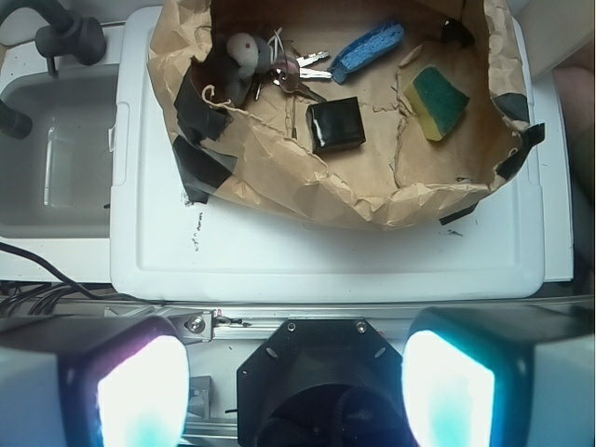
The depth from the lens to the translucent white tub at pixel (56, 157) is 0.299 metres.
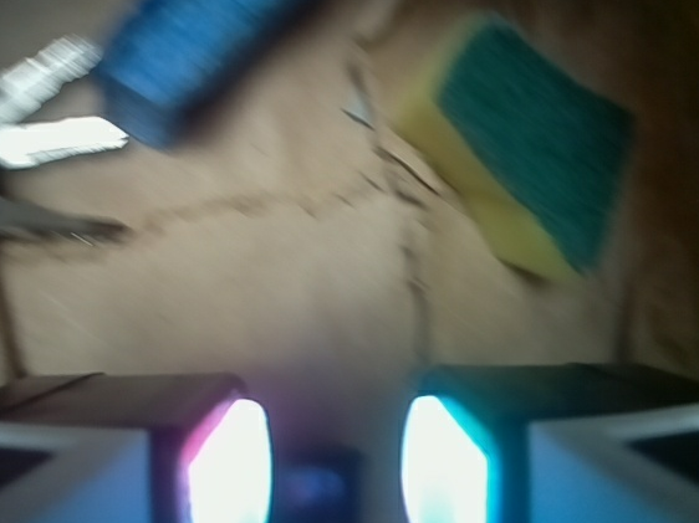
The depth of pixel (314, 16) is 0.114 metres.
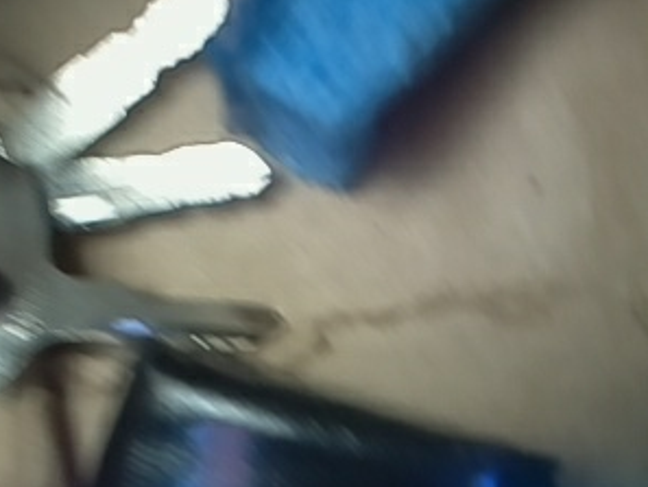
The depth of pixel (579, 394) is 0.089 metres.
